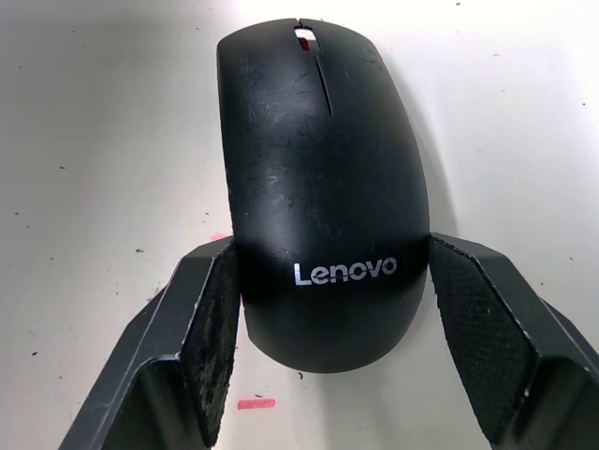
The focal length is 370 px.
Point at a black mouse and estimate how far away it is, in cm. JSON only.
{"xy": [329, 205], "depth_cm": 9.6}
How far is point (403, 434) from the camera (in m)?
0.11
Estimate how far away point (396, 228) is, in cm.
9.9
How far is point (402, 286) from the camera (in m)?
0.10
